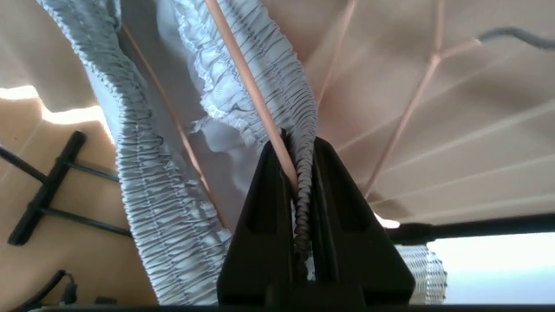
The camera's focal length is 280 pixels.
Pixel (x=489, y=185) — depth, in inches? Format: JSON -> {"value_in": 31.6}
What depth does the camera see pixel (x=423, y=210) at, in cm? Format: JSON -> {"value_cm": 108.8}
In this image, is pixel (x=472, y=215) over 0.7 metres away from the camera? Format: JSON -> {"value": true}
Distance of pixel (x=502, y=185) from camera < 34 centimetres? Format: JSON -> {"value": false}
